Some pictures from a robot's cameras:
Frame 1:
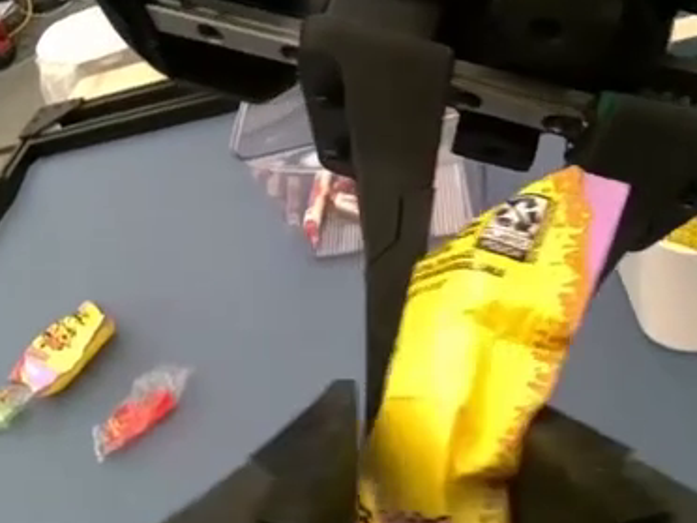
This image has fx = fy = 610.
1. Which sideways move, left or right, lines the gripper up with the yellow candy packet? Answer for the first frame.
Right
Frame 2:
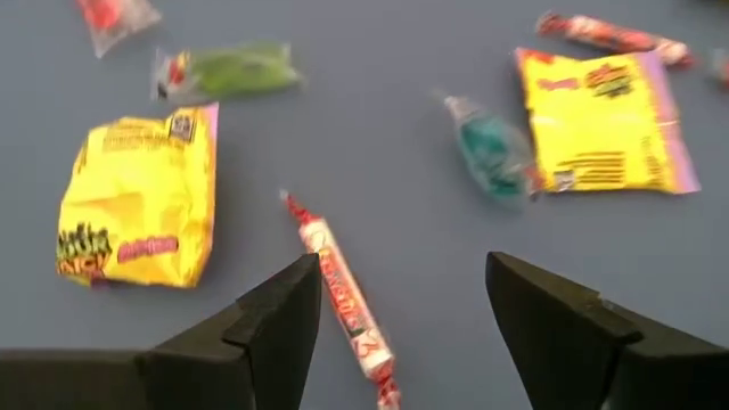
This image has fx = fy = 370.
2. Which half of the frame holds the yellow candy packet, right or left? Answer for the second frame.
Left
